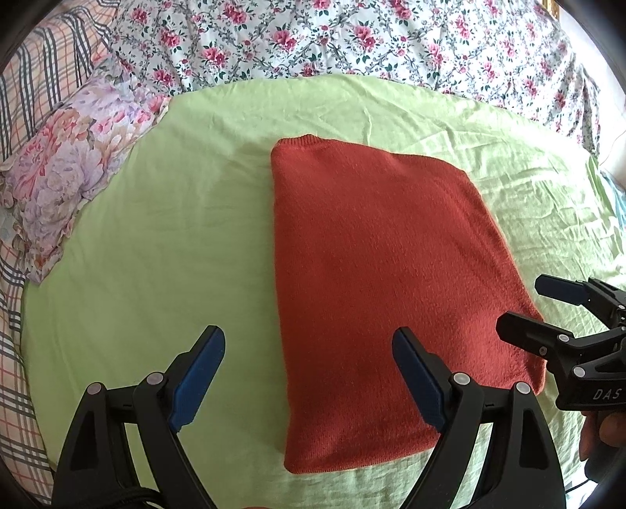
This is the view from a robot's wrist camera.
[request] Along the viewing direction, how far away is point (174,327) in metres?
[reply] 0.202 metres.
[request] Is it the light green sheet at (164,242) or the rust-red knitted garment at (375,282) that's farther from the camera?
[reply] The light green sheet.
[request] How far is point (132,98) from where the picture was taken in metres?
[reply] 0.333 metres.
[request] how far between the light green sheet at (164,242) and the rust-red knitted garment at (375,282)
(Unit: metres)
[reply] 0.235 metres.
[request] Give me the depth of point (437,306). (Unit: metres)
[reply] 0.161 metres.
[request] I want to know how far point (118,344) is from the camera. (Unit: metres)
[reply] 0.189 metres.
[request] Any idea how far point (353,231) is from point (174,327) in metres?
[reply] 0.187 metres.
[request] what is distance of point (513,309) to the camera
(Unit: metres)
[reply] 0.157 metres.
